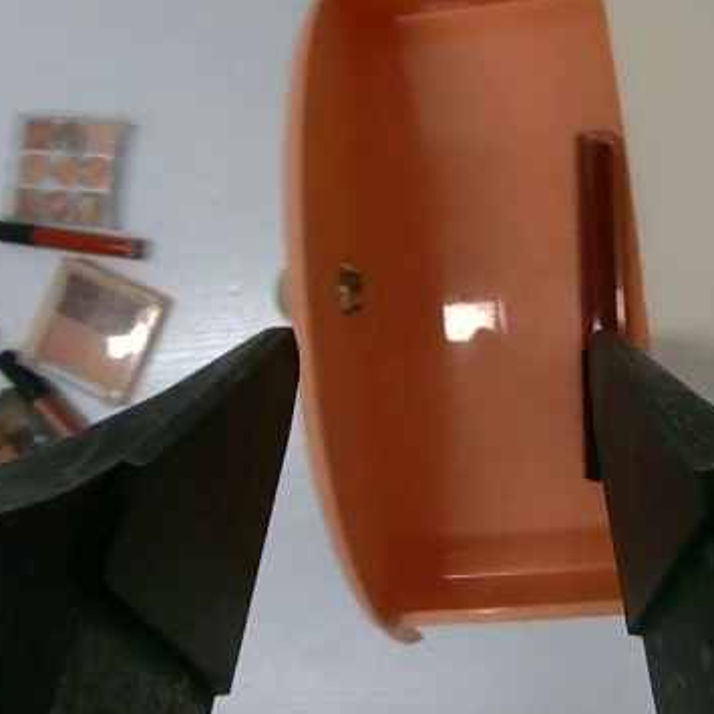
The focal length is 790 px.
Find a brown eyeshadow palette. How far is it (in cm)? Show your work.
Position in the image: (71, 157)
Endpoints: (62, 224), (76, 116)
Size in pixels = √((76 − 62)² + (224 − 116)²) = 109 px
Actual size ≈ 6.6 cm
Distance from the camera = focal length × actual size / size in pixels = 790 × 6.6 / 109 = 47.8 cm
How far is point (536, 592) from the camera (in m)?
0.23
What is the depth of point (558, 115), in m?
0.25
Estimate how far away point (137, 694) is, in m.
0.08
